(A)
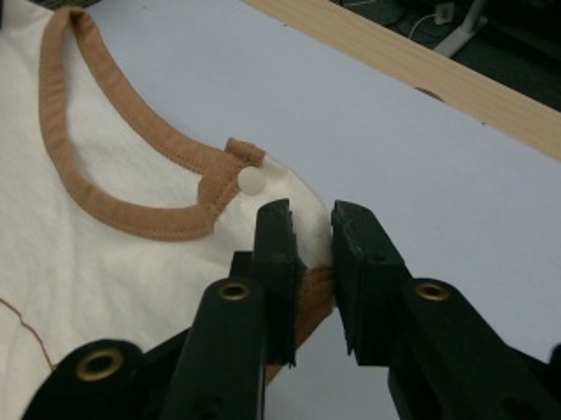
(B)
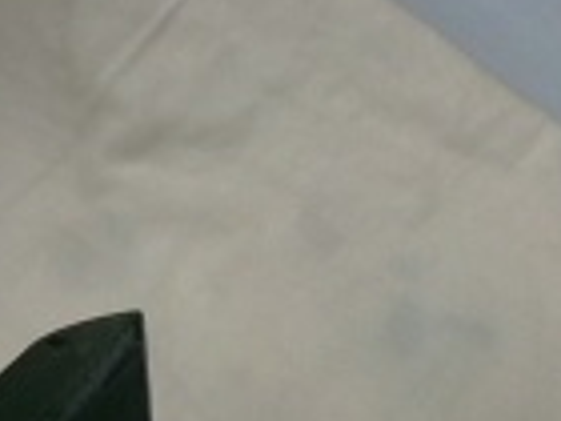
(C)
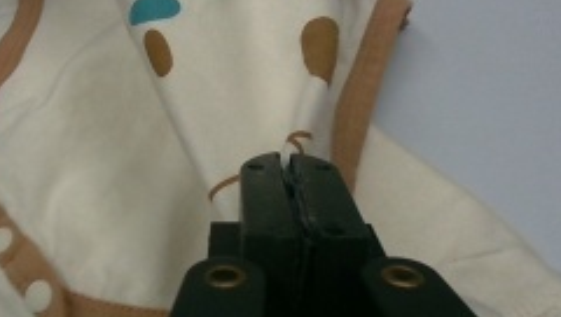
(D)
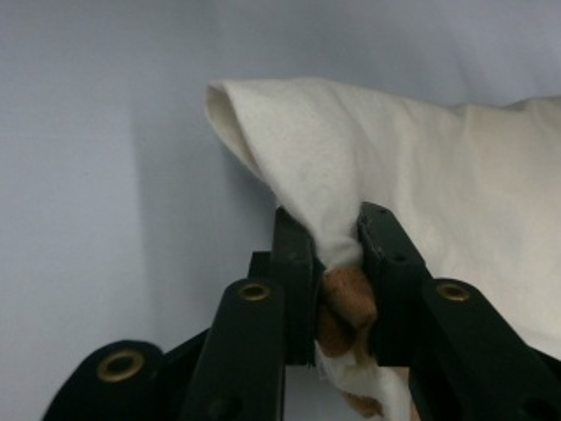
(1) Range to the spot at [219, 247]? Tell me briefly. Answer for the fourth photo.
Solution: I'd say 13.2 cm.
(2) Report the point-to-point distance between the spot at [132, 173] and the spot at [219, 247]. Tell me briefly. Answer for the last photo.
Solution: Roughly 3.9 cm in a straight line.
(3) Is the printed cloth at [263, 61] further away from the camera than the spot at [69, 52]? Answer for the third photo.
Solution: nope
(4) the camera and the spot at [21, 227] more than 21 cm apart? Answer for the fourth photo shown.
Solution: nope
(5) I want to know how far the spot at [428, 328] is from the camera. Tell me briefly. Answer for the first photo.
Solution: The spot at [428, 328] sits about 6.0 cm away.
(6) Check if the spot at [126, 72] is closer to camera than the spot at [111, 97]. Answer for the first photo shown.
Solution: nope
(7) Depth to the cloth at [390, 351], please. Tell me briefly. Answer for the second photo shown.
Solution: It's 17.7 cm away.
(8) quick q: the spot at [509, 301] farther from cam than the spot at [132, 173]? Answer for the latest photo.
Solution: yep
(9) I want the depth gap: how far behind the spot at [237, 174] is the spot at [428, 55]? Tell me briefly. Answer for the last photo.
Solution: 5.5 cm.
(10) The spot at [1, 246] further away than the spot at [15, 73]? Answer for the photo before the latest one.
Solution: nope
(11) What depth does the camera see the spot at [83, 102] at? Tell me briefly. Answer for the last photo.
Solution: I'd estimate 13.5 cm.
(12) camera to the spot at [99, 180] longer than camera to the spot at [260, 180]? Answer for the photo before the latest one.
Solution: yep
